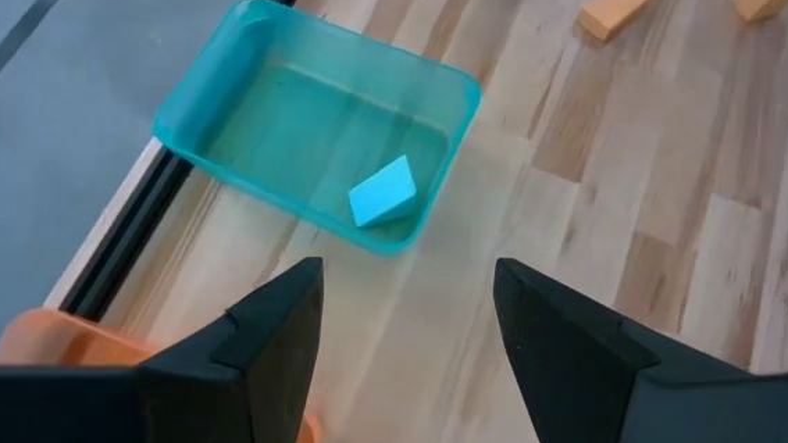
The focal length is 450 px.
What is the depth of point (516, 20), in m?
0.376
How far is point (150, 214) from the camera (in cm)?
32.1
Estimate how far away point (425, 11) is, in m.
0.379
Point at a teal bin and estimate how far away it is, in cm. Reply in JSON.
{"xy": [303, 102], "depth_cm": 35.7}
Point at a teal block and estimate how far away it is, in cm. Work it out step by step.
Pixel: (382, 196)
Endpoints: (376, 174), (390, 220)
Size in pixels = sqrt((390 - 376)**2 + (220 - 174)**2) = 48 px
Actual size ~ 3.3 cm
Distance = focal length * actual size / size in pixels = 450 * 3.3 / 48 = 30.9 cm
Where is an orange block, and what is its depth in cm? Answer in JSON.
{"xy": [609, 11], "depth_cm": 35.8}
